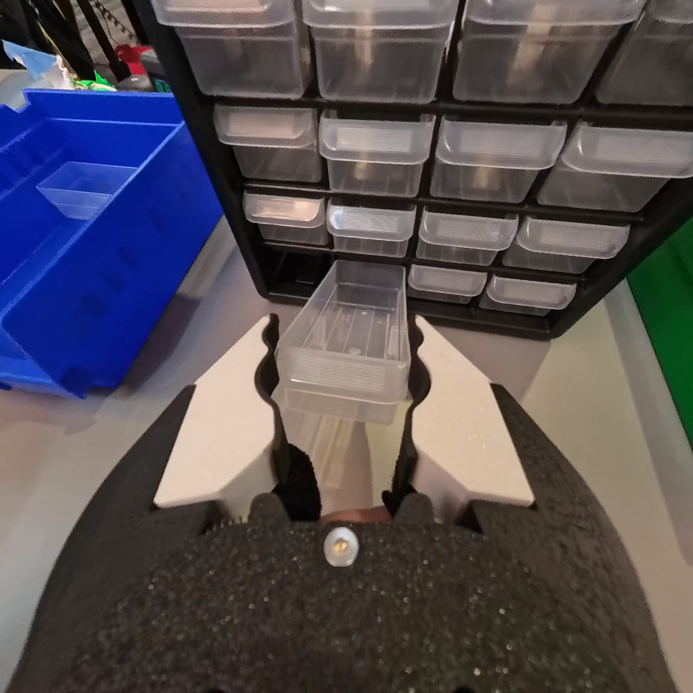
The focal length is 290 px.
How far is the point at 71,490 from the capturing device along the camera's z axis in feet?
0.659

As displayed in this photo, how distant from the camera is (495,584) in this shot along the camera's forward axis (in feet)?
0.148

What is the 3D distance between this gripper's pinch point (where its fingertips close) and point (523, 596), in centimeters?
12.4

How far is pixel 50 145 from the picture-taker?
331 millimetres

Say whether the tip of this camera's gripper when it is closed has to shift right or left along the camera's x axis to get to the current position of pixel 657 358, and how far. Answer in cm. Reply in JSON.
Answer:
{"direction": "right", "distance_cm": 25.6}

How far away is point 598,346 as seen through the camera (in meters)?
0.246

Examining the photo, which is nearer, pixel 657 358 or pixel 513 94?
pixel 513 94

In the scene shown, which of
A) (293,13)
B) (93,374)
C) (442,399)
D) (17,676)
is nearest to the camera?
(17,676)

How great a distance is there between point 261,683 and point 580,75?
0.207m

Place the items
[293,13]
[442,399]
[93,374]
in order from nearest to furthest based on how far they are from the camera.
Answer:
1. [442,399]
2. [293,13]
3. [93,374]

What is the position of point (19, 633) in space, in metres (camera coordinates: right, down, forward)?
(-0.184, 0.161, 0.163)

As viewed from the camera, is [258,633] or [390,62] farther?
[390,62]

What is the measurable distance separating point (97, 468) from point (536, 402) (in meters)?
0.327

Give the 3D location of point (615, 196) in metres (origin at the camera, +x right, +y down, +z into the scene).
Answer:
(0.144, -0.080, 0.155)

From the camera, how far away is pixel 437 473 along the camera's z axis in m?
0.066

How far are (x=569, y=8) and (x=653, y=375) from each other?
0.256 m

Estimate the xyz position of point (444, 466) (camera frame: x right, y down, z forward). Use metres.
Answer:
(0.022, 0.027, 0.066)

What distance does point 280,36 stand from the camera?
0.120 meters

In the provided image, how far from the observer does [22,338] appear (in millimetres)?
161

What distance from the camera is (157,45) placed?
0.128 metres

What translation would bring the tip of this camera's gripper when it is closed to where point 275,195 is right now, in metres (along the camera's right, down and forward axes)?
(-0.046, -0.084, 0.039)

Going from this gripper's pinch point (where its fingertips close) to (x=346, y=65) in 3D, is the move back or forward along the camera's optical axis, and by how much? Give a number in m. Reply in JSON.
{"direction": "back", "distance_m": 0.026}

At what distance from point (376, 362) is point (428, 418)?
0.039 metres

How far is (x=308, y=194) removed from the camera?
18.8cm

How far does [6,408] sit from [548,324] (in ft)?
1.448

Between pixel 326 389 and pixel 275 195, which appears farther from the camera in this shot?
pixel 275 195

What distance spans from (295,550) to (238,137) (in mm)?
188
